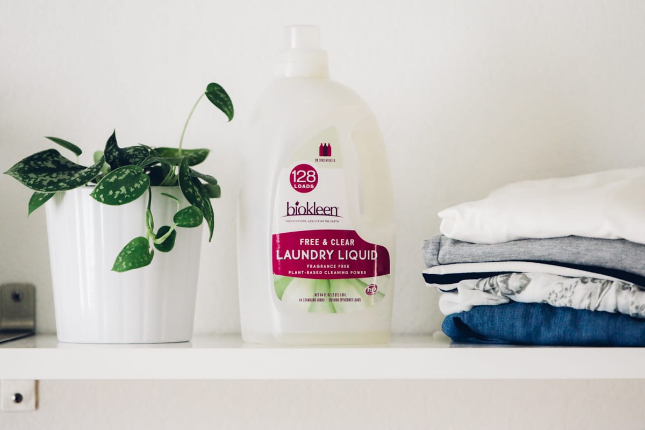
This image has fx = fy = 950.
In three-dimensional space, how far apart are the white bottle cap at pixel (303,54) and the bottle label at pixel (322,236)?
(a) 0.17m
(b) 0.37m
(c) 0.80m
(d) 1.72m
a
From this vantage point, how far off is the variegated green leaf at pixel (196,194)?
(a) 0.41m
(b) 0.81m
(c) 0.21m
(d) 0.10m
b
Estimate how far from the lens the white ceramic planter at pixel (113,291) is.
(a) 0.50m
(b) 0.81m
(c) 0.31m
b
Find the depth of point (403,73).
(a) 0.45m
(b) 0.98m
b
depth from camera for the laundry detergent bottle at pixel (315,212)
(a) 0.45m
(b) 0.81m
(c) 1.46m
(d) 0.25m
b
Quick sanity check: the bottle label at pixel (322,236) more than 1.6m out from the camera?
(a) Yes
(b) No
b
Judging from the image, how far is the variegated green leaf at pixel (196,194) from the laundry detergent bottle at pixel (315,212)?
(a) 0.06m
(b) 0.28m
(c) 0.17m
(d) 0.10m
d
